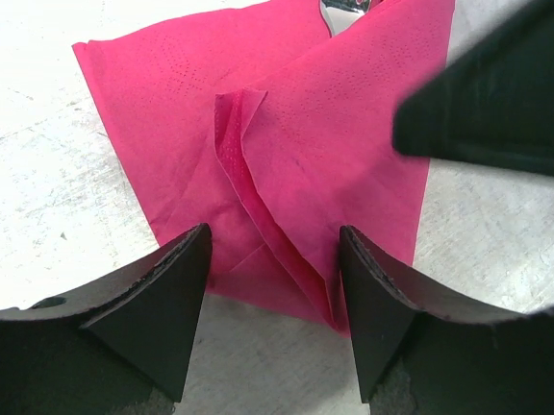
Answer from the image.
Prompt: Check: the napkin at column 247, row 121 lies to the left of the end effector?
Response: Yes.

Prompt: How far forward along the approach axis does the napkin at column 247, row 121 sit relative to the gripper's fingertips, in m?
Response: 0.026 metres.

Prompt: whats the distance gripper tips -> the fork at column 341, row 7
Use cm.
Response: 12.4 centimetres.

